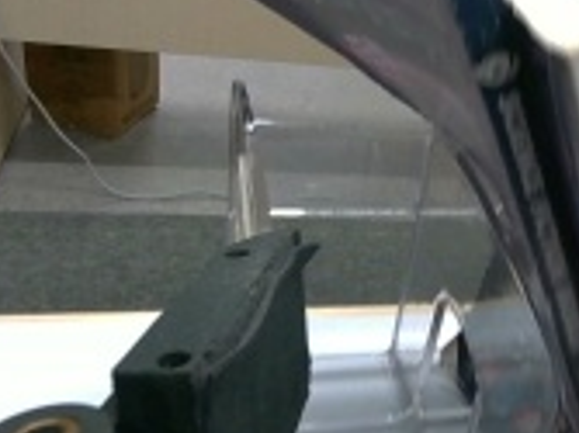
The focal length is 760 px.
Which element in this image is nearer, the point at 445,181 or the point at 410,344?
the point at 445,181

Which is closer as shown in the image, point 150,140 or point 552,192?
point 552,192

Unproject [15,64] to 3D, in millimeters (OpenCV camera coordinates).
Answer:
(-523, -302, 1653)

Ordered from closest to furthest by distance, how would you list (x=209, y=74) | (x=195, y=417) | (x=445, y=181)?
1. (x=195, y=417)
2. (x=445, y=181)
3. (x=209, y=74)

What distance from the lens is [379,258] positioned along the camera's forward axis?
1565 mm

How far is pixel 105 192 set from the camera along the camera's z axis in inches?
66.74

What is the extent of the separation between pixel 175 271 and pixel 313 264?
25.9 cm

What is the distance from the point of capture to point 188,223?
1.621 meters

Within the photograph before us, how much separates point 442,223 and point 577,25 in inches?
10.25

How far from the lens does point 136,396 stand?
0.072 m

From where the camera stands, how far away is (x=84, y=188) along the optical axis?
169.7 cm

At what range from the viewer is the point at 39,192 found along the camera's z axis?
1675 millimetres

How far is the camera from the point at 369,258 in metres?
1.562

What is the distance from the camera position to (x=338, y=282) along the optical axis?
148.0 cm

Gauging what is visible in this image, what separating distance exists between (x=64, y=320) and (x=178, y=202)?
4.293 ft

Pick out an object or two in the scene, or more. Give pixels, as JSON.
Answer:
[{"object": "book stand", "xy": [428, 330]}]

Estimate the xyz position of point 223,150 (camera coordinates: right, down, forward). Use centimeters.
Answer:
(-14.5, -15.7, 188.5)

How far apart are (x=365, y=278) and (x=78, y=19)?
70.3 centimetres
